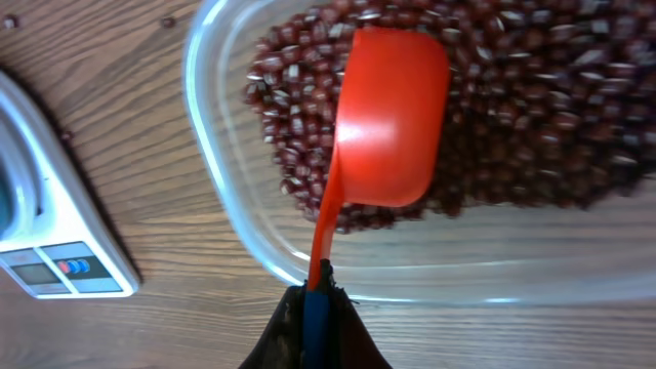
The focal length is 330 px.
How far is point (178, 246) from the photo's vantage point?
0.840 ft

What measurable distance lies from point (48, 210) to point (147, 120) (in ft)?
0.390

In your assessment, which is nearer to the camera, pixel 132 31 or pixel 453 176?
pixel 453 176

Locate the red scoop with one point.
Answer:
[391, 113]

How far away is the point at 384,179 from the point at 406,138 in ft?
0.043

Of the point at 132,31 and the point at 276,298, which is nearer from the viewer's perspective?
the point at 132,31

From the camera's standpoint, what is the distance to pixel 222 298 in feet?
0.863

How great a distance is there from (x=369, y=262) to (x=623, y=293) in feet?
0.415

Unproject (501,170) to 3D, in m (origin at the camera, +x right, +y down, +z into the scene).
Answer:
(0.066, -0.005, 0.124)

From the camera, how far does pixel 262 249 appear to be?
0.127m

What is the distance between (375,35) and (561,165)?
78 mm

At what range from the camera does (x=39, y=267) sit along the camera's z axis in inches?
11.82

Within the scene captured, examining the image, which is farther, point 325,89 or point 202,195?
point 202,195

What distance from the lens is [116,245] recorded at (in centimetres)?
27.4

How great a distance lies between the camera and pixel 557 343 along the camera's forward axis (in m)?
0.183

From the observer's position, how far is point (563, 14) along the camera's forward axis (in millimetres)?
101

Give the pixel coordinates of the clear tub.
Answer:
(269,221)

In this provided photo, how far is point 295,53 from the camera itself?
0.114m

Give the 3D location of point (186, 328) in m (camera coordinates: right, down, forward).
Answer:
(-0.124, 0.130, 0.295)
